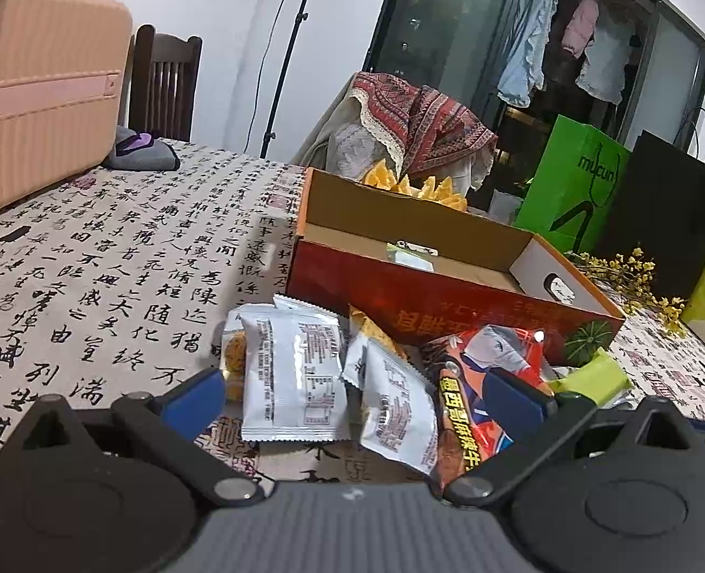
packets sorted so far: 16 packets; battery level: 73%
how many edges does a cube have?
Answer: twelve
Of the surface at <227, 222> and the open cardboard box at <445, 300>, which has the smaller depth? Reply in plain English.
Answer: The open cardboard box at <445, 300> sits closer.
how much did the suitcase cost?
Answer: can't tell from the photo
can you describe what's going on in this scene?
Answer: a gripper is facing a table covered in a cloth with chinese writing, with several snack packets lying in front of an open box. a suitcase and a wooden chair are on the left, and clothes are hanging in the background.
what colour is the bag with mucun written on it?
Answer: bright green
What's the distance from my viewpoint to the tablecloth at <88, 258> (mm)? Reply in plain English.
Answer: Somewhere near 300 mm.
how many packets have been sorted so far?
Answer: 16 packets
